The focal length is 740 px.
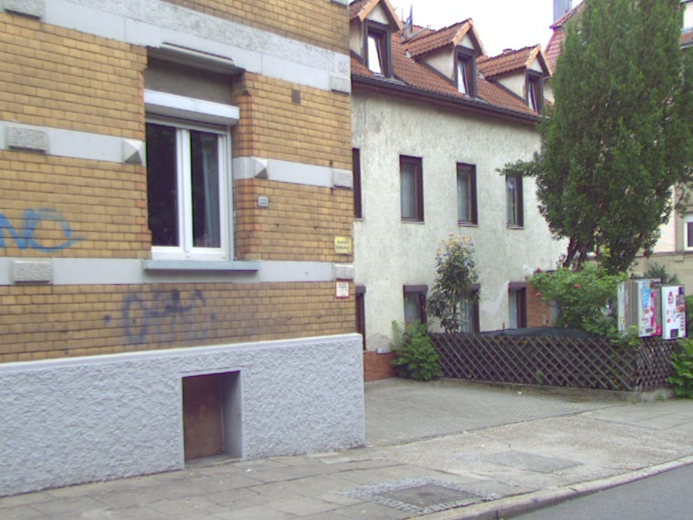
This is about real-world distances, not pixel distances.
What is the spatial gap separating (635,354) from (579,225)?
10.6ft

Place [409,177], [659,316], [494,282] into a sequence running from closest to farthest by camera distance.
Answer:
1. [659,316]
2. [409,177]
3. [494,282]

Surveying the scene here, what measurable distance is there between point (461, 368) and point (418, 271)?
2698 millimetres

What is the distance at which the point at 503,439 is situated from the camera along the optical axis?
9557mm

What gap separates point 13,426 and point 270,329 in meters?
2.99

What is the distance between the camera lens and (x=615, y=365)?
1530 centimetres

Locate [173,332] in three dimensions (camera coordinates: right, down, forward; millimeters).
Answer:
(-1679, 672, 7032)

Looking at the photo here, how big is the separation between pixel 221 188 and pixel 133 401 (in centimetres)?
250

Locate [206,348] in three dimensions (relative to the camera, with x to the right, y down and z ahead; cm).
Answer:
(-139, 85, 722)

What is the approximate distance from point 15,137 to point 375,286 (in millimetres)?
11926

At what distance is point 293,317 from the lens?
27.0ft

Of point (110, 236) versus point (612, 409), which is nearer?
point (110, 236)

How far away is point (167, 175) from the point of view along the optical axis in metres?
10.7

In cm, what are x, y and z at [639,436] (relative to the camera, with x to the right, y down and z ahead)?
(385, 227, 1020)

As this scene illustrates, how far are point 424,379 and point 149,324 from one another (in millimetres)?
10828

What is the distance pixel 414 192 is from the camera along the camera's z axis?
19020 millimetres

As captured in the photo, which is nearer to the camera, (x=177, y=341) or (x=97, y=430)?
(x=97, y=430)

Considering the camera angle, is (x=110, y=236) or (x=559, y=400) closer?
(x=110, y=236)

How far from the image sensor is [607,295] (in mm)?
15061

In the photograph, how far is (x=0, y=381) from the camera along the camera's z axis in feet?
18.6

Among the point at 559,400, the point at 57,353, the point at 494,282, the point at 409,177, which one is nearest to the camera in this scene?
the point at 57,353

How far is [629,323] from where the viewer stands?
47.2 ft

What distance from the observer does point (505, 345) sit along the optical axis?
16.1 m
